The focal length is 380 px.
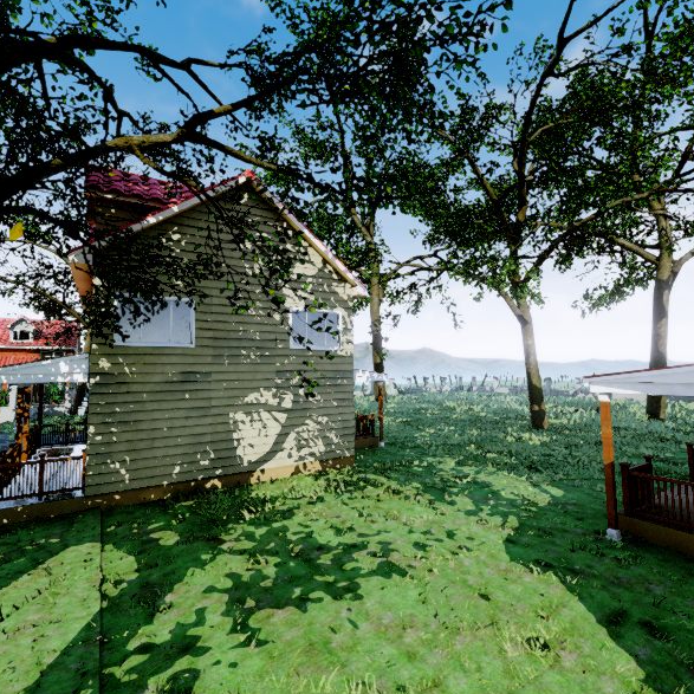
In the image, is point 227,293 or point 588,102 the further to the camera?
point 588,102

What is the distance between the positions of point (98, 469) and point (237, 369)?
14.0 feet

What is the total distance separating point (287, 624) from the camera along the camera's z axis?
202 inches

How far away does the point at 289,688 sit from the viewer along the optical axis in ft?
13.5

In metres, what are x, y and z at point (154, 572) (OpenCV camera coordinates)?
(-3.28, 3.83, 6.41)

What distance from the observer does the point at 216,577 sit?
6.27m

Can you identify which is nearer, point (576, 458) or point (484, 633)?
point (484, 633)

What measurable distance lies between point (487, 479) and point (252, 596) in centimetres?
834

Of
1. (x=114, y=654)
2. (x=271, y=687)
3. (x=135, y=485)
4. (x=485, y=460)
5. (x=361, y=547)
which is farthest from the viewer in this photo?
(x=485, y=460)

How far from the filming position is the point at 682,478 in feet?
39.0

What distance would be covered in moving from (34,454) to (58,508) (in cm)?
682

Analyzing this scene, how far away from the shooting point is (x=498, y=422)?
76.3 feet

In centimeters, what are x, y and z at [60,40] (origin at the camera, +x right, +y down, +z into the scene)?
(-476, -509, 604)

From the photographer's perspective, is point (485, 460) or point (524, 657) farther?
point (485, 460)

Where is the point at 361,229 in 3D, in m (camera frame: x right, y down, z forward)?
(1.29, -11.04, 35.46)

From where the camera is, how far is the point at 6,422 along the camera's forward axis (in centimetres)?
2633

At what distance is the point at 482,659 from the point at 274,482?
312 inches

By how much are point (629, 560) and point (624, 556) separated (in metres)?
0.17

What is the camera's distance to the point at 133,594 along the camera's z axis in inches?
228

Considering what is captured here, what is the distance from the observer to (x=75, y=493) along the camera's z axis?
9.33 m

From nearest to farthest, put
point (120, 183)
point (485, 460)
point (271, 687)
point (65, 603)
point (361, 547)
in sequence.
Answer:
1. point (271, 687)
2. point (65, 603)
3. point (361, 547)
4. point (120, 183)
5. point (485, 460)

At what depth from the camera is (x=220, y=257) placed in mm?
11284

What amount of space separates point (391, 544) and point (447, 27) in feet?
26.7
